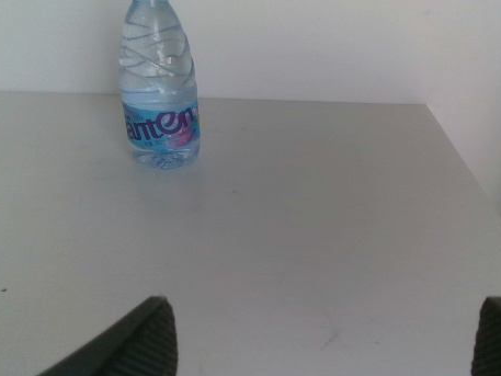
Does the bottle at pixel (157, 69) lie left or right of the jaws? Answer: Left
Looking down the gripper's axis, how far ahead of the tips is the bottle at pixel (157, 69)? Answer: Approx. 0.336 metres
